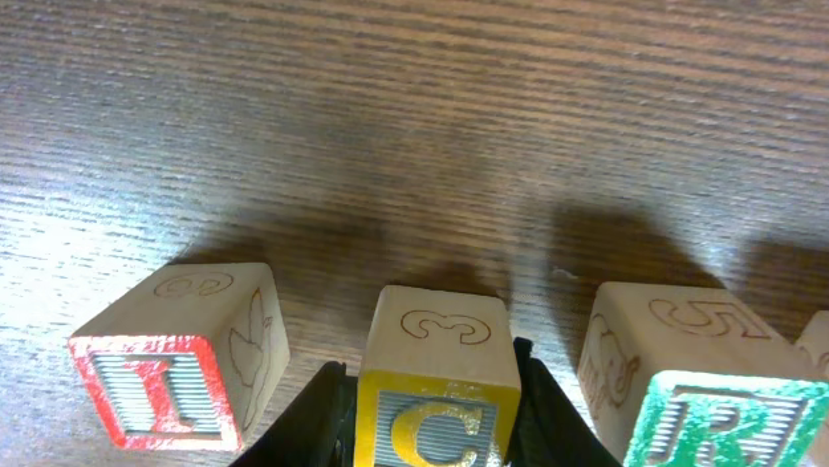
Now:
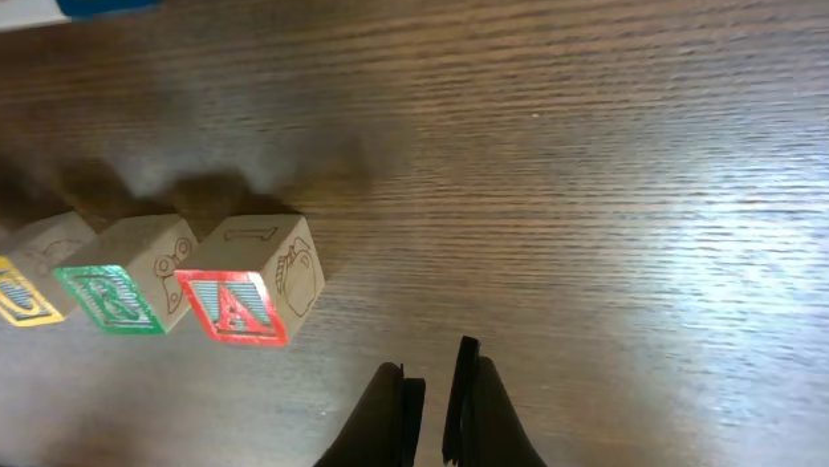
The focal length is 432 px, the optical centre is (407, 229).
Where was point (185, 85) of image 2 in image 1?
out of view
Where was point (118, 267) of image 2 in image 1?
[827, 388]
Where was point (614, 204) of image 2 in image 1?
out of view
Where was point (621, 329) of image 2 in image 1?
out of view
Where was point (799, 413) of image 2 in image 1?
out of view
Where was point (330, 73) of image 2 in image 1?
out of view
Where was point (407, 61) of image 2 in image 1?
out of view
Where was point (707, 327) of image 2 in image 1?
out of view
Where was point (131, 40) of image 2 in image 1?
out of view
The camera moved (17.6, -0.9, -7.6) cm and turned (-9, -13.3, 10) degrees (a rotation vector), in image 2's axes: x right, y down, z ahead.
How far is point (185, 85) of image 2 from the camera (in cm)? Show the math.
Same point in image 1: out of view, so can't triangulate
Estimated depth ≈ 12.6 cm
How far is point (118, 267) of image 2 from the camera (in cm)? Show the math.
Same point in image 1: (827, 388)
Lens distortion: small
Corrected for the turn = (827, 388) rotated by (9, 13.3, -10) degrees = (1084, 248)
Shift in x = 1084 - 118 = 966 px
Pixels from centre = 1084 - 407 = 677 px
Depth = (focal length × move right - pixels from centre × move ahead) / shift = (432 × 17.6 - 677 × (-7.6)) / 966 = (7603.2 - (-5145.2)) / 966 = 12748.4 / 966 = 13.2 cm
